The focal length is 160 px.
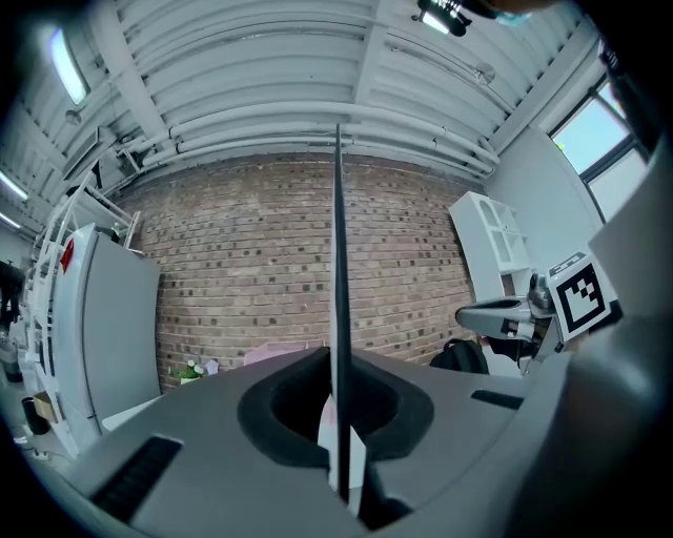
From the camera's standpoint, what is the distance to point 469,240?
103.0 centimetres

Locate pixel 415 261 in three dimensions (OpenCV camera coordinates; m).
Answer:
(0.578, -0.059, 1.065)

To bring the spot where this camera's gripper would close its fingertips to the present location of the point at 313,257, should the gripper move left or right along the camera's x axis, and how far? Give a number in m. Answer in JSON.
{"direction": "left", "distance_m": 0.137}

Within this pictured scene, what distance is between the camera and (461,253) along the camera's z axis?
45.72 inches

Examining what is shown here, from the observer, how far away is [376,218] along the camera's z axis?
3.661ft

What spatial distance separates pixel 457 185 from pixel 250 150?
221.6 cm

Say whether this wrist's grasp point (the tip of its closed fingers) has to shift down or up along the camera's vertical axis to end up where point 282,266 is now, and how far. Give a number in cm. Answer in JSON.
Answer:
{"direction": "up", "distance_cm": 7.1}

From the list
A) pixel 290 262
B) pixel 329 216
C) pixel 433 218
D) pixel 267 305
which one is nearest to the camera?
pixel 267 305

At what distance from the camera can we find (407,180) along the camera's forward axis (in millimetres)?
1305

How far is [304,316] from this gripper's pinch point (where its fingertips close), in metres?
0.802

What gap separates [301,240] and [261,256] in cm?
26.9

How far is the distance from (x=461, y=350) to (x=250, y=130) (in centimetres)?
199.8

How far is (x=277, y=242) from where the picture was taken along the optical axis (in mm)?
958

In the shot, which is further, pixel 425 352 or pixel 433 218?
pixel 433 218

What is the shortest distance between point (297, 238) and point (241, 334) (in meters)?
0.666

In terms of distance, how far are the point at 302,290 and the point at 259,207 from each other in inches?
25.99

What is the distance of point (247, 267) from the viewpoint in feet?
2.919

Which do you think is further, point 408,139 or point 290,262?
point 408,139

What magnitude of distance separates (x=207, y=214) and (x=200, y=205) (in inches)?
5.55

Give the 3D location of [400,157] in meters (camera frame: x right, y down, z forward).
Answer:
(0.662, -1.146, 1.356)

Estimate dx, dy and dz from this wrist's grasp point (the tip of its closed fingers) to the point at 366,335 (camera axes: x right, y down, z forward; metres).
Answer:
(0.175, 0.336, 0.770)

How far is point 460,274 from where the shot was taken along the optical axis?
1.100m

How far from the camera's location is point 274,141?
3.376ft

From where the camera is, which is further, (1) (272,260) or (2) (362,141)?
(2) (362,141)

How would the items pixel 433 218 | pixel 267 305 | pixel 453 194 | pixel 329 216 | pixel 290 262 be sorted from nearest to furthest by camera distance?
1. pixel 267 305
2. pixel 290 262
3. pixel 329 216
4. pixel 433 218
5. pixel 453 194

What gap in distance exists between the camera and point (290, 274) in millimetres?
915

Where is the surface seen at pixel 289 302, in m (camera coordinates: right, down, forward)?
(-0.256, 0.186, 0.871)
